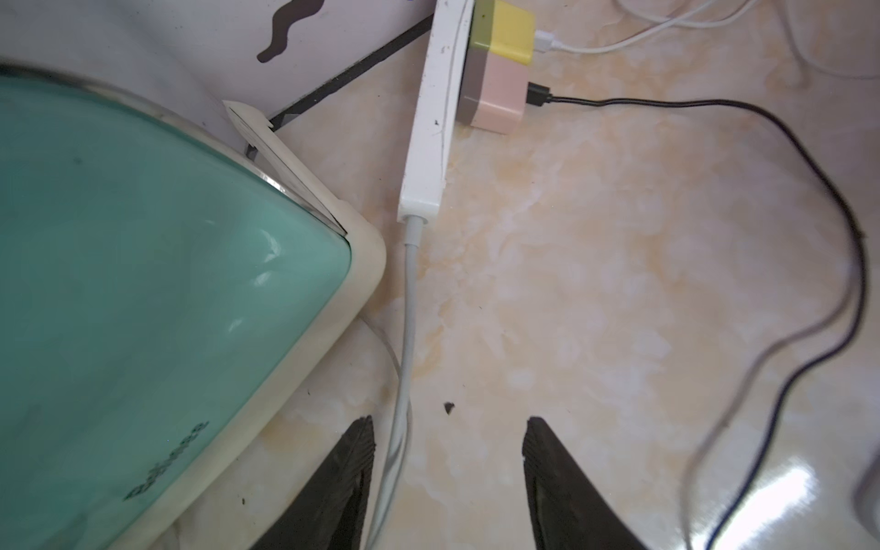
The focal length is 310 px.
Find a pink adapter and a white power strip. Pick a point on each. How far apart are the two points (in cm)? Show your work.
Pink adapter: pixel (498, 94), depth ≈ 20.5 cm
White power strip: pixel (430, 124), depth ≈ 18.8 cm
Offset in the image plane ≈ 5.1 cm
Depth offset = 20.5 - 18.8 = 1.7 cm
Total distance = √(offset in the image plane² + depth offset²) = √(5.1² + 1.7²) = 5.4 cm
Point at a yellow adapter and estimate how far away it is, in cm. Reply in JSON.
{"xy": [510, 30], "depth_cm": 21.3}
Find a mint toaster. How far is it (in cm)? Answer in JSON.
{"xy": [143, 286], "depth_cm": 9.0}
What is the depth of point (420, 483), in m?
0.185
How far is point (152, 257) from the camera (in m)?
0.088
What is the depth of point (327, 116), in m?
0.248
